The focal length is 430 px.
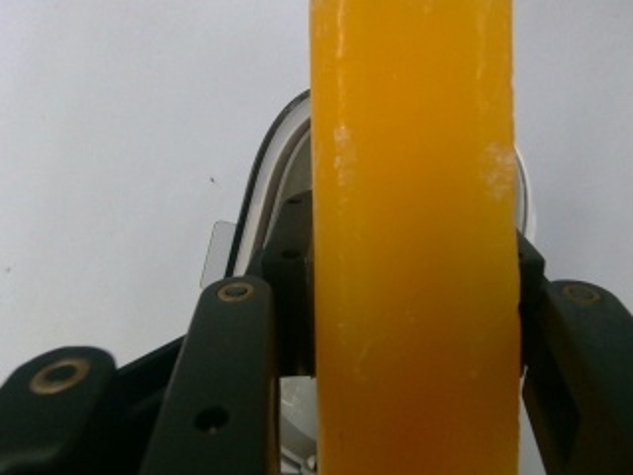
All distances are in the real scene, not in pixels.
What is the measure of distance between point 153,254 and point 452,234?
15.9cm

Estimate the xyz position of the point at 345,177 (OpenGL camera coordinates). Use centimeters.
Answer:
(0.5, 1.0, -7.1)

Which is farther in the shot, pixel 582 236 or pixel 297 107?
pixel 582 236

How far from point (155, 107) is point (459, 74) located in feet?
0.554

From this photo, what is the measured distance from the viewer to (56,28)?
21.5 centimetres

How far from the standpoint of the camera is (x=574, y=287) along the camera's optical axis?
7.4 cm

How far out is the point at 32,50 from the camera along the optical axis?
216 mm

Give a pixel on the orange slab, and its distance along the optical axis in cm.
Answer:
(412, 238), 7.0 cm

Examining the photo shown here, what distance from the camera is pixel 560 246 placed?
6.47 inches

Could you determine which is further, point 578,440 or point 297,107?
point 297,107

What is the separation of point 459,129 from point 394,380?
4.3 centimetres

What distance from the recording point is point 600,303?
0.228ft

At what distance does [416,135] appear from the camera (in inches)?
2.75

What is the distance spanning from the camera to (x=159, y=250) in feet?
0.645

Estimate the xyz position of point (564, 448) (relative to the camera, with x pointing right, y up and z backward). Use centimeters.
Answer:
(4.0, -3.4, -6.5)

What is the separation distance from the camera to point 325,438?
2.91 inches

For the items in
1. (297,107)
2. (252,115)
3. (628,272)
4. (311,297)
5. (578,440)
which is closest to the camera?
(578,440)

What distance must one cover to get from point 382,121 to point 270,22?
0.507 feet
